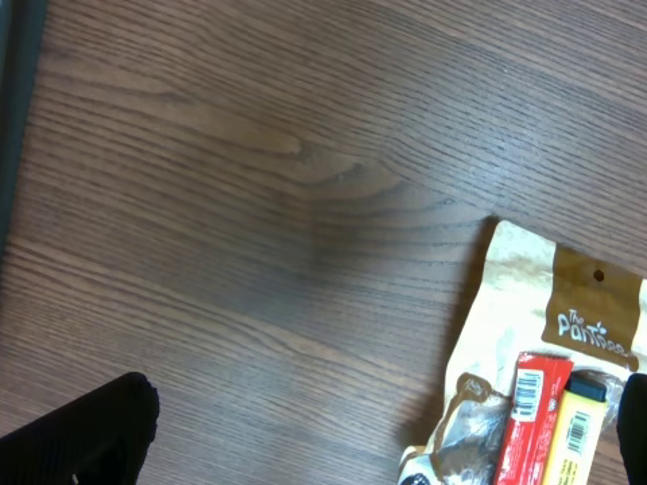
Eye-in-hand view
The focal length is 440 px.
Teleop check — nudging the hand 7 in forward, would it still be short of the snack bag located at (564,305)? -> No
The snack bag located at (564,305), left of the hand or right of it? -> Right
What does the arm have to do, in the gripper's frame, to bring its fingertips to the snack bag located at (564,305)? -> 4.4 in right; 3.0 in down; 5.8 in forward
